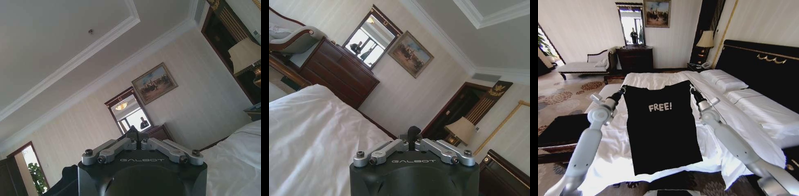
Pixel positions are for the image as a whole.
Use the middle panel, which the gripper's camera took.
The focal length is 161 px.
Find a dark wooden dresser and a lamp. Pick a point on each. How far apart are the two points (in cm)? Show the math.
Dark wooden dresser: at (336, 71), depth ~ 262.7 cm
Lamp: at (464, 130), depth ~ 234.1 cm
Gap in the image plane ~ 218.1 cm
Depth gap = 262.7 - 234.1 = 28.6 cm
Straight-line distance = sqrt(gap in the image plane**2 + depth gap**2) = sqrt(218.1**2 + 28.6**2) = 220.0 cm
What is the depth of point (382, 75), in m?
3.236
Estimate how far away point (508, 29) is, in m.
2.037
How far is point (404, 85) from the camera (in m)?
3.377
